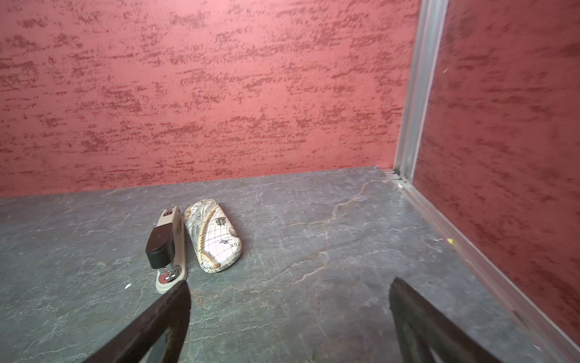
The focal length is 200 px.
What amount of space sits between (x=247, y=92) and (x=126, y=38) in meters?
0.251

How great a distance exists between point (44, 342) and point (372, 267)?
39.4 centimetres

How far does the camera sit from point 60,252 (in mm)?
355

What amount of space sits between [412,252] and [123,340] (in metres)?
0.323

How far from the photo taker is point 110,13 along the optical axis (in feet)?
1.265

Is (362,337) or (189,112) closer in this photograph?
(362,337)

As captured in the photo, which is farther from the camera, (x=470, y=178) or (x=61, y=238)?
(x=61, y=238)

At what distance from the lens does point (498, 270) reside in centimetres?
28.5

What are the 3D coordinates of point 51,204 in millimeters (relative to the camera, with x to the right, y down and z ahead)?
(-589, 61, 508)

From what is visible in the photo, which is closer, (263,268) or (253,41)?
(263,268)

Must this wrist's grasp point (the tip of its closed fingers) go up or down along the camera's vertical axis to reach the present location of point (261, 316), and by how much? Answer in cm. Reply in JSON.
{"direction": "down", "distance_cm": 9.6}

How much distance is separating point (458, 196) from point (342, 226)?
212mm

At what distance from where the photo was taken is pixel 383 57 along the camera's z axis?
1.371 feet

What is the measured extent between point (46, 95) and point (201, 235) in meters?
0.498

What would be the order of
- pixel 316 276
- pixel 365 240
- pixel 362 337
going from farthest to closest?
pixel 365 240, pixel 316 276, pixel 362 337

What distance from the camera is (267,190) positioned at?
0.467m

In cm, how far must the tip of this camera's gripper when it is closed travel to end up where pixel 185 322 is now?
4.6

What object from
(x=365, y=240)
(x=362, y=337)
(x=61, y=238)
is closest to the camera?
(x=362, y=337)

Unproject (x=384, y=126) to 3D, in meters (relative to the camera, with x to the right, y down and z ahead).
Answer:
(0.229, -0.114, 0.479)

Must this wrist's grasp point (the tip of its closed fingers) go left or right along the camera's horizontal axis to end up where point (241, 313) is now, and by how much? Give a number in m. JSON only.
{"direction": "left", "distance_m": 0.053}

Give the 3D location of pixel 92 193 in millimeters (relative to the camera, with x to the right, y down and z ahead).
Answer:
(-521, 37, 544)

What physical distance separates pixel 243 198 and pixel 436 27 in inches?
18.57

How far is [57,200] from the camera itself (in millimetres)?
526

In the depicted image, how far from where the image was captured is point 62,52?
1.360 feet

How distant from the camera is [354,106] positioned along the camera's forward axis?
0.459m

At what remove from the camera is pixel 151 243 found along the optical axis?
0.875ft

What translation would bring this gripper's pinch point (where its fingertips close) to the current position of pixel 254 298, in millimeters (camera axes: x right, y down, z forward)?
(-40, 87, 156)
